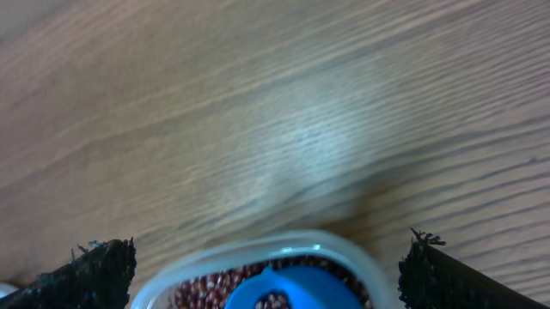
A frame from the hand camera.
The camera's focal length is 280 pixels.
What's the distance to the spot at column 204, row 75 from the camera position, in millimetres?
245mm
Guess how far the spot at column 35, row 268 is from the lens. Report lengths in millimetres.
282mm
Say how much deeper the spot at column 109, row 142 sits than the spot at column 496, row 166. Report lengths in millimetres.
79mm
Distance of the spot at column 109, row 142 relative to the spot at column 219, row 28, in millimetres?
150mm
